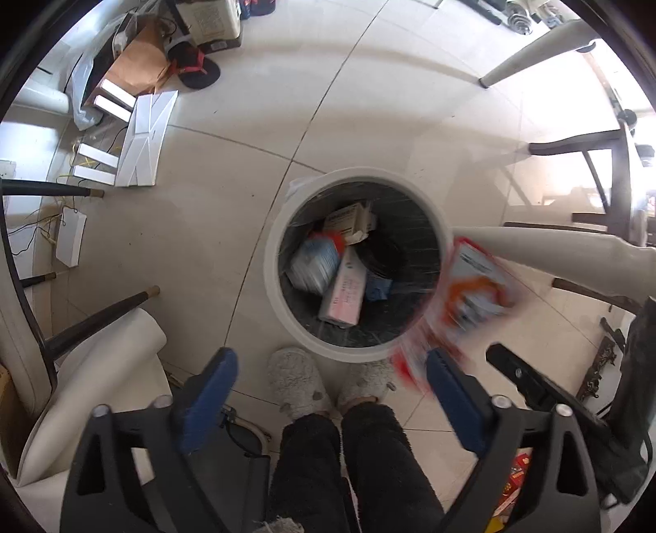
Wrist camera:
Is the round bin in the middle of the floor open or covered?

Open, with no lid on

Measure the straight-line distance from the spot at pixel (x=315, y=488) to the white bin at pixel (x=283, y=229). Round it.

39 cm

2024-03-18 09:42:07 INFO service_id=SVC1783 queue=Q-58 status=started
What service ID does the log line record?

SVC1783

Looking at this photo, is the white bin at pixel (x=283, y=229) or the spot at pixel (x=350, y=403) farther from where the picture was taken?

the spot at pixel (x=350, y=403)

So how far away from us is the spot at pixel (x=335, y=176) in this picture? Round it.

27 cm

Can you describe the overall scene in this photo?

A wide-angle view looks down on a room with a glossy beige tiled floor, where a person in dark trousers and light shoes stands beside a round bin. Dark gripper arms with blue pads reach in from the bottom, and a blurry red and clear package is near the right one. Chairs, rolled pale material and assorted household items are around the edges.

